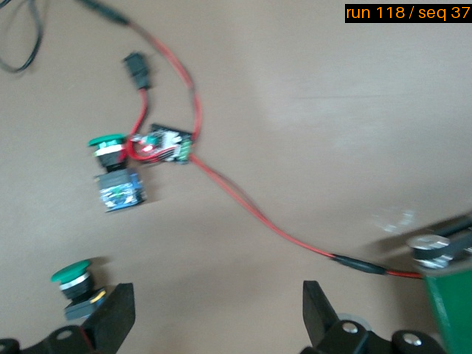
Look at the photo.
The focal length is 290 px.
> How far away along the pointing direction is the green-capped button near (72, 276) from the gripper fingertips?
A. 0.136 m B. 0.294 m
A
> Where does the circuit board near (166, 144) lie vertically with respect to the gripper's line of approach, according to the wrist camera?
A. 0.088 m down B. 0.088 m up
B
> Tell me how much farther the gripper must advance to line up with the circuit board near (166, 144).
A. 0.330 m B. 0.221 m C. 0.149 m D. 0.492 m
C
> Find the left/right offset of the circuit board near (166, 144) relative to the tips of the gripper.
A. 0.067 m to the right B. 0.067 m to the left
B
